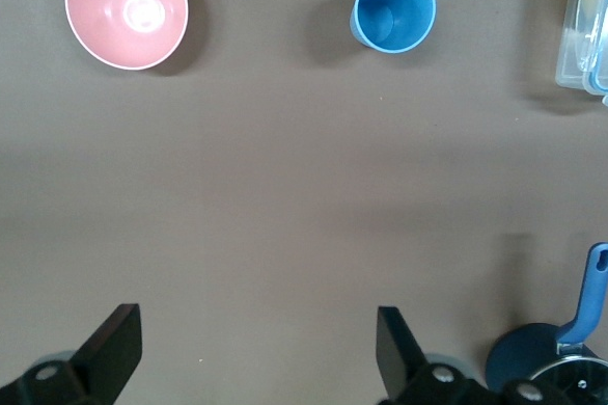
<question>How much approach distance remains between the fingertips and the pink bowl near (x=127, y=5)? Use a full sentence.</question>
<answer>Along the tool axis, the pink bowl near (x=127, y=5) sits beyond the tool tip by 0.346 m.</answer>
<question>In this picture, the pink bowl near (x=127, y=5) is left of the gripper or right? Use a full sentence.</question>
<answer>In this image, the pink bowl near (x=127, y=5) sits on the gripper's left.</answer>
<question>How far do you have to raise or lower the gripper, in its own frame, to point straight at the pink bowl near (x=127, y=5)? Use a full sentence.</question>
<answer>The TCP, moving up or down in the tool frame to center on the pink bowl near (x=127, y=5), needs to go 0.218 m up.</answer>
